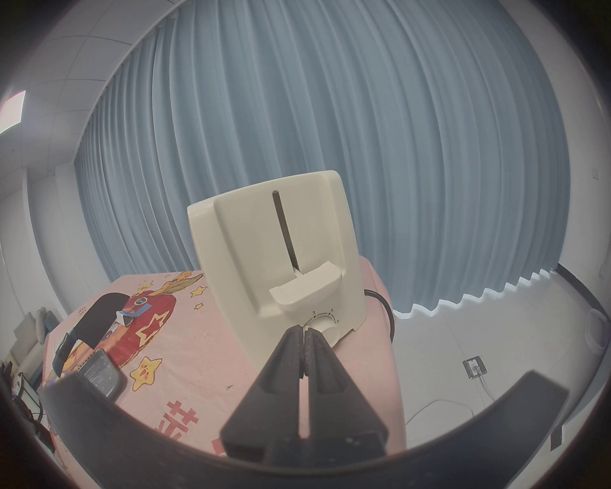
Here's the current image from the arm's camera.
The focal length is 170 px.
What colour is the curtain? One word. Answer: Blue
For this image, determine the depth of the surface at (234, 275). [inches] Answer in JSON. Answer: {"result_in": 4}
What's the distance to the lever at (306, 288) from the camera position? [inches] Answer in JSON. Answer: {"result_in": 4}
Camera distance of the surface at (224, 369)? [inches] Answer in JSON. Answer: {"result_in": 6}
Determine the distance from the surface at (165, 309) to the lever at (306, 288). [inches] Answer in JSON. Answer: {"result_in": 14}
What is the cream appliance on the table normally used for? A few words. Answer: Toasting bread
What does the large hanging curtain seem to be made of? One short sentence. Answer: It seems to be made of fabric.
